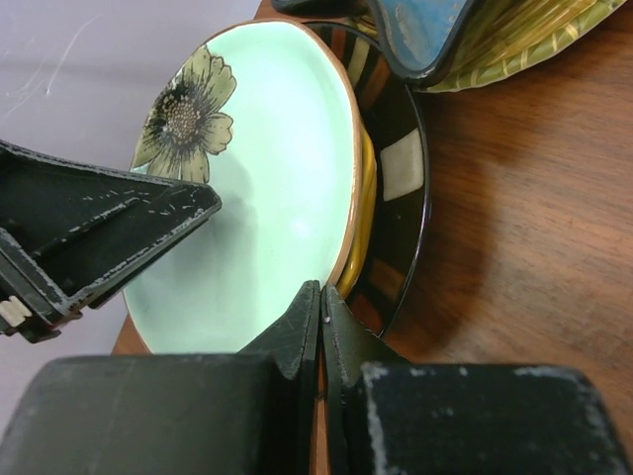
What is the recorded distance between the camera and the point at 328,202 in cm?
16.5

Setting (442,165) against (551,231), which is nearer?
(551,231)

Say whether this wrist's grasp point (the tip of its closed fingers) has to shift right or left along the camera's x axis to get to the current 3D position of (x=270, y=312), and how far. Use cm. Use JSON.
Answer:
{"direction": "left", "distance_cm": 2.5}

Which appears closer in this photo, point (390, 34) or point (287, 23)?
point (390, 34)

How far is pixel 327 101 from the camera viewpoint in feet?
0.558

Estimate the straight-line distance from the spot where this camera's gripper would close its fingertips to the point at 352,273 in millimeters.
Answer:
15

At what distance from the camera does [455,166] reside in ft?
0.683

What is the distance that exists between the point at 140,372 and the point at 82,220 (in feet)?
0.494

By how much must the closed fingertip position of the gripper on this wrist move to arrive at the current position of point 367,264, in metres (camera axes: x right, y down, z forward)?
(0.021, -0.008, 0.027)

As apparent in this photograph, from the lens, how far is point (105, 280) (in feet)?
0.498

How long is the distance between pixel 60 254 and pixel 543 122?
220 millimetres

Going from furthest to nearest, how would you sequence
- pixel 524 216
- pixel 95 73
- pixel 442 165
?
1. pixel 95 73
2. pixel 442 165
3. pixel 524 216

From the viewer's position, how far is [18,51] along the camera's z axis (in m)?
0.286

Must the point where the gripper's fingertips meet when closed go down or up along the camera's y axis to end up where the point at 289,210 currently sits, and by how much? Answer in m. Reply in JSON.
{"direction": "up", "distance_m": 0.034}

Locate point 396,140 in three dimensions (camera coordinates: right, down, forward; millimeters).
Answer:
(32, -46, 174)

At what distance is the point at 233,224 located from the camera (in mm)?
219

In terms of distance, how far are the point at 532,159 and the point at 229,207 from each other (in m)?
0.159

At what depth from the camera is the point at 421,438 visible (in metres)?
0.030

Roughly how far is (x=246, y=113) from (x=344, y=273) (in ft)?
0.385

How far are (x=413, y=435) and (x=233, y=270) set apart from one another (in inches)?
7.59

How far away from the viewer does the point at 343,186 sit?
0.155 metres

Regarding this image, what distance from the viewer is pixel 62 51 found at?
0.302 meters

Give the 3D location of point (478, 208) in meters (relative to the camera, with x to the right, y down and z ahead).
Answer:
(0.078, -0.018, 0.197)

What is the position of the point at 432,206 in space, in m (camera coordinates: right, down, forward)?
(0.059, -0.020, 0.212)

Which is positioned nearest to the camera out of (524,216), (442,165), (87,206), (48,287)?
(48,287)

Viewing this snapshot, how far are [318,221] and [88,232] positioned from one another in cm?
9.5

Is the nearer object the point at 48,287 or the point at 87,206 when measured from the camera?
the point at 48,287
